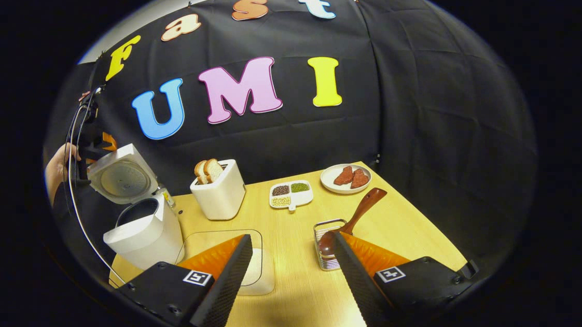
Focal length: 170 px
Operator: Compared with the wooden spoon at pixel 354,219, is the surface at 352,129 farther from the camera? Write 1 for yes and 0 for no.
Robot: 1
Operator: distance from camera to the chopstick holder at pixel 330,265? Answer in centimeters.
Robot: 27.5 cm
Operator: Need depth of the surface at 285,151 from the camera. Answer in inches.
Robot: 32.4 in
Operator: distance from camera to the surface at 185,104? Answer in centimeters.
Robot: 60.1 cm
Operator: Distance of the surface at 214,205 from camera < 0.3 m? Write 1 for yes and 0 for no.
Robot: 0
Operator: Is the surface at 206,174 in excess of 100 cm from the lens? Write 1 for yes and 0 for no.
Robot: 0
